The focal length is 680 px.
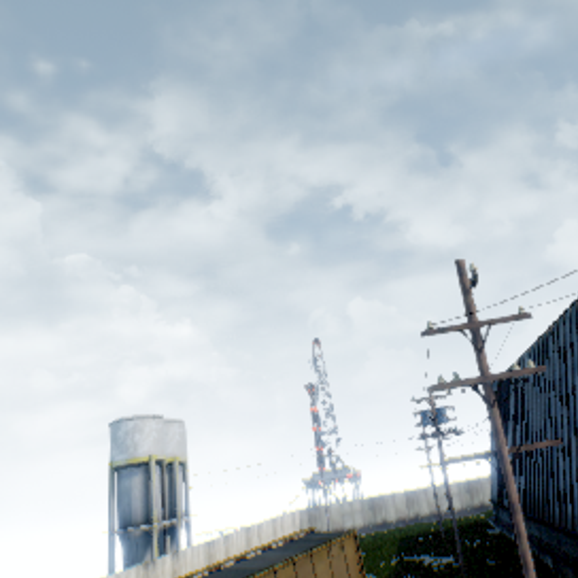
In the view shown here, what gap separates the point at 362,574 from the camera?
887 inches

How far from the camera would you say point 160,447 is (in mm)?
57477

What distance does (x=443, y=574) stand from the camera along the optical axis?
40363 millimetres

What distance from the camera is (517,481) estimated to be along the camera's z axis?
48181 mm

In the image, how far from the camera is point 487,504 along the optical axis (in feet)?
259

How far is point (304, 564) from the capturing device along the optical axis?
20.5 meters

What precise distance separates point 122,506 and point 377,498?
1358 inches

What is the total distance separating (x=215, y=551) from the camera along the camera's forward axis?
47819 mm

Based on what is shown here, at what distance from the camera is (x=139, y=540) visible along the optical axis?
2183 inches

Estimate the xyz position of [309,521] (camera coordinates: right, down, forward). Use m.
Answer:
(2.90, 24.90, 82.04)

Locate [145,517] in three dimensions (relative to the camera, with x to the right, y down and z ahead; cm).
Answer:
(-1011, 1609, 5574)

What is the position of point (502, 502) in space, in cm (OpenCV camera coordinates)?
(1684, 1596, 5490)

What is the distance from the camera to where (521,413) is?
152 ft
